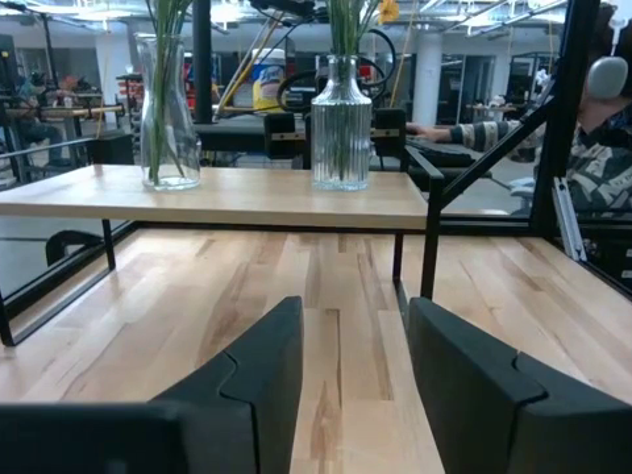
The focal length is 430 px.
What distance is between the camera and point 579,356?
35.4 centimetres

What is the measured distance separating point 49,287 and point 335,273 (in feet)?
1.004

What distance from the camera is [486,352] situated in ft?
0.242

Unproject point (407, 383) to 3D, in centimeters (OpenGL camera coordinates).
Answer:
(7.0, -11.3, -32.5)

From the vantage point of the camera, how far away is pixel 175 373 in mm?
335

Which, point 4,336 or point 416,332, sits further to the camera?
point 4,336

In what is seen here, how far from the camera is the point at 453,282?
466 mm

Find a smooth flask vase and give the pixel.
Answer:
[167,119]

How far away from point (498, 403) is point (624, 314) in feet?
1.460

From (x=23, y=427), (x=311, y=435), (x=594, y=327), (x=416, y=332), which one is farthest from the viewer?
(x=594, y=327)

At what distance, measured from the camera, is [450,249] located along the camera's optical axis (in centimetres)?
53.9

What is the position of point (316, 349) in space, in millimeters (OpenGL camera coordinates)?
(0, -96, -362)

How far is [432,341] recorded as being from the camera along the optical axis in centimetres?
8.7

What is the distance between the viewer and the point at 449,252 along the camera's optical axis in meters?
0.531

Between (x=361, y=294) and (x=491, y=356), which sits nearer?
(x=491, y=356)

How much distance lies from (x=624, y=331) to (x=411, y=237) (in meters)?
0.256

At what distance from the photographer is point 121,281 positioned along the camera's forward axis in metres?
0.459
